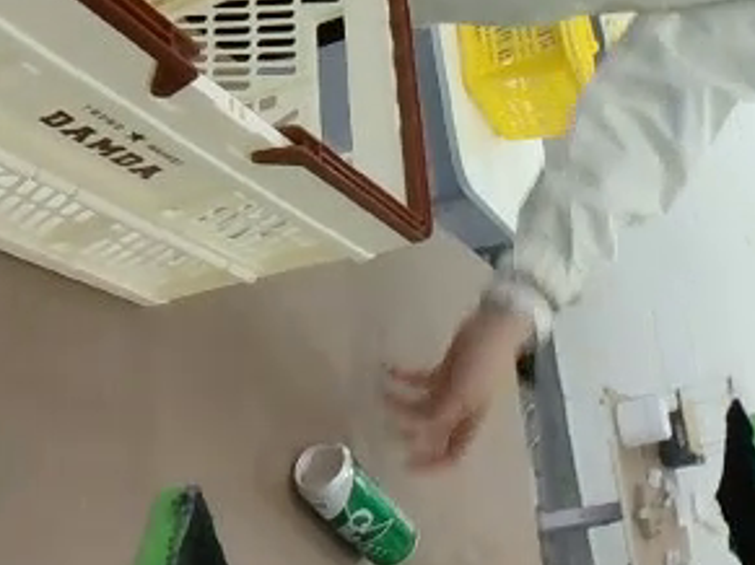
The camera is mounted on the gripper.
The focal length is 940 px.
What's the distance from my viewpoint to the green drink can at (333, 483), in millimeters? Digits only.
701
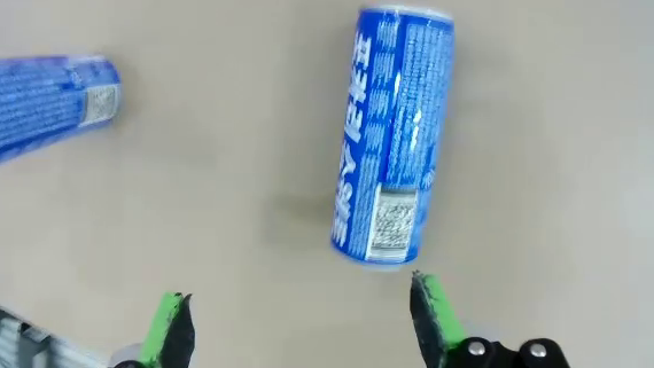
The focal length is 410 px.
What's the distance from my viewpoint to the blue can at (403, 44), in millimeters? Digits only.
183
